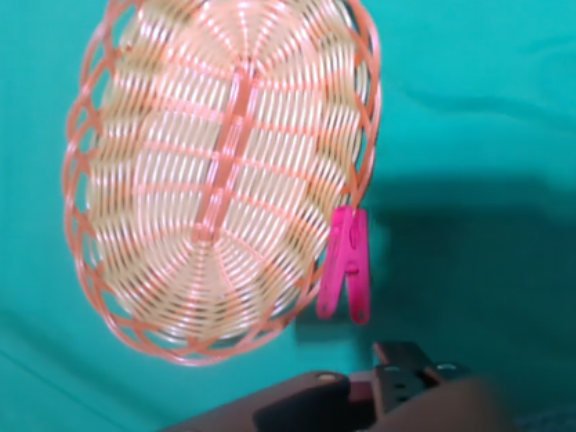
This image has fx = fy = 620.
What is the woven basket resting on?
The woven basket is resting on a teal surface.
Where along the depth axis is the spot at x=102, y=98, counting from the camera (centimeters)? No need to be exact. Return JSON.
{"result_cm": 32}
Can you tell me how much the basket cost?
I can't tell its price from a photo.
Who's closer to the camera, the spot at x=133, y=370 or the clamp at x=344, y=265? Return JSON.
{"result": "clamp at x=344, y=265"}
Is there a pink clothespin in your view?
Yes, there is a pink clothespin at the basket's edge.
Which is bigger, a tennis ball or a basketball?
A basketball.
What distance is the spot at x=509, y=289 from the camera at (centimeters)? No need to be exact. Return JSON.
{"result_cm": 35}
